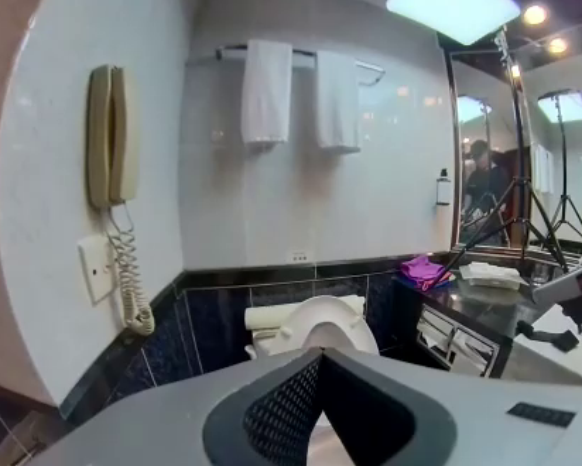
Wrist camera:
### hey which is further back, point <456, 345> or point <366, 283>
point <366, 283>

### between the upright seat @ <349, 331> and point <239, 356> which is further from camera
point <239, 356>

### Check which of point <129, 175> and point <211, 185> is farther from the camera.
point <211, 185>

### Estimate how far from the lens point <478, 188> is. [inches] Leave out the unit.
33.9

